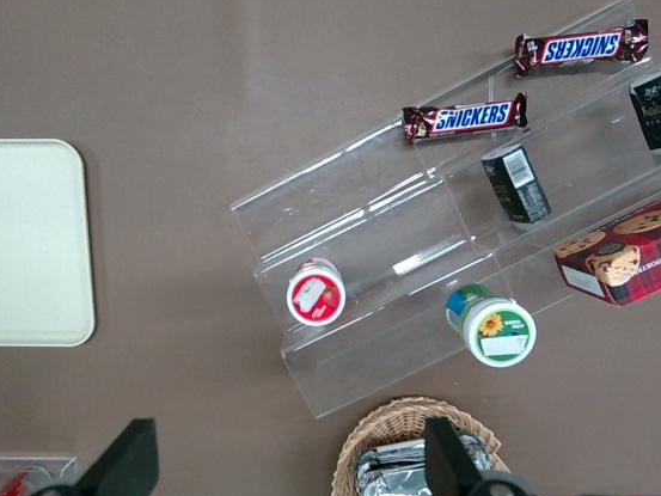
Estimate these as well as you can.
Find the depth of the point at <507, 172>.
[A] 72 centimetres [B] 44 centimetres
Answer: [B]
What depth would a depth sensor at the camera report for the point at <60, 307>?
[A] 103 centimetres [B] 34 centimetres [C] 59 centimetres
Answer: [C]
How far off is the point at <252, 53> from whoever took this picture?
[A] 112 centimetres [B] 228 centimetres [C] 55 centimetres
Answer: [C]
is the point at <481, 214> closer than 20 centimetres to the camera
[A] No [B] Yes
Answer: [A]
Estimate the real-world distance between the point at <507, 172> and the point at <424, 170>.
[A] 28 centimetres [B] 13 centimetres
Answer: [B]
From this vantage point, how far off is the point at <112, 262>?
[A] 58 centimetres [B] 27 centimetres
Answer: [A]
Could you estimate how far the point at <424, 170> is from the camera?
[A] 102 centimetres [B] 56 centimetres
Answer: [B]
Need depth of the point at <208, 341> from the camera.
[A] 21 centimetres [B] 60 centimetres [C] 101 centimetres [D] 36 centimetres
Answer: [B]
